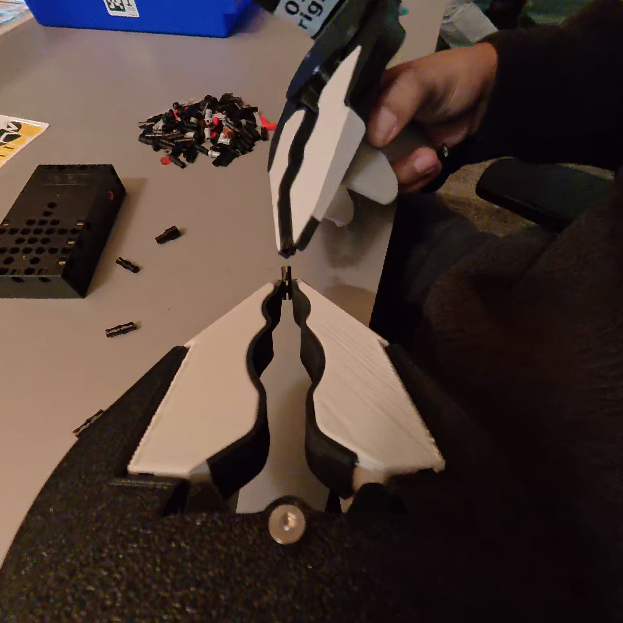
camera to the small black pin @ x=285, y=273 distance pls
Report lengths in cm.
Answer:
Close to 15.2cm.
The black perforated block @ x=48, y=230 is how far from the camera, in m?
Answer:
I'd estimate 0.199m.
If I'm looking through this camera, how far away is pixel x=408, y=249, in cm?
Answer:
25.1cm or so.
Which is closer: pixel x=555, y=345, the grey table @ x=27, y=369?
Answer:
Should be pixel x=555, y=345.
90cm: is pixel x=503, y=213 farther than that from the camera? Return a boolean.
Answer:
True
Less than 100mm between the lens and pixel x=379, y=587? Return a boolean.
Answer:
True
